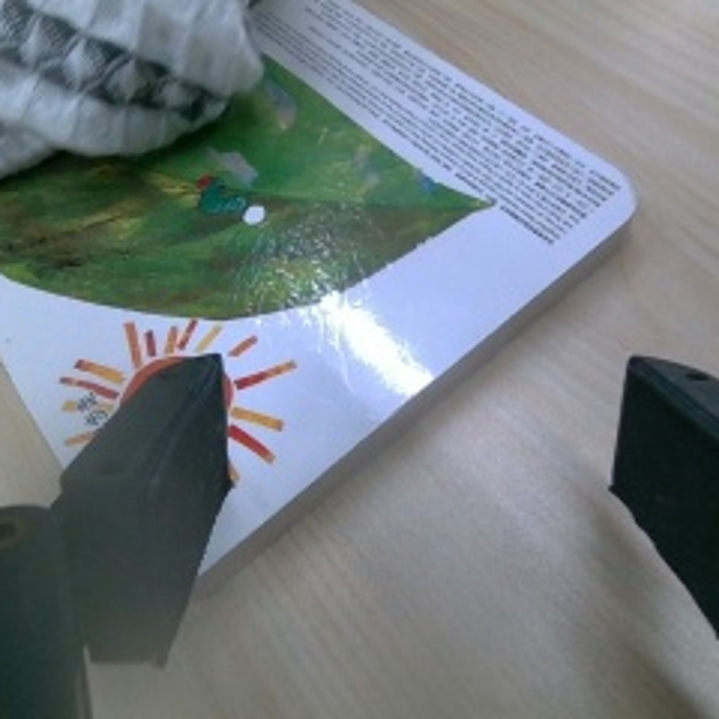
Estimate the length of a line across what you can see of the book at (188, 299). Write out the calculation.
True size ≈ 12.6 cm
Endpoints: (40, 426), (458, 72)
Size in pixels = √((458 − 40)² + (426 − 72)²) = 548 px
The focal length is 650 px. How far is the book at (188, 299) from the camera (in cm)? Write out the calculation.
Distance from the camera = focal length × true size / size in pixels = 650 × 12.6 / 548 = 14.9 cm
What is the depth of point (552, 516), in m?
0.118
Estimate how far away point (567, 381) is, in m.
0.130
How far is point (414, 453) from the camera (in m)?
0.127
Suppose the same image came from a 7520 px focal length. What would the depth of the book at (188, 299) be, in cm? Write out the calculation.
Distance from the camera = focal length × true size / size in pixels = 7520 × 12.6 / 548 = 172.9 cm
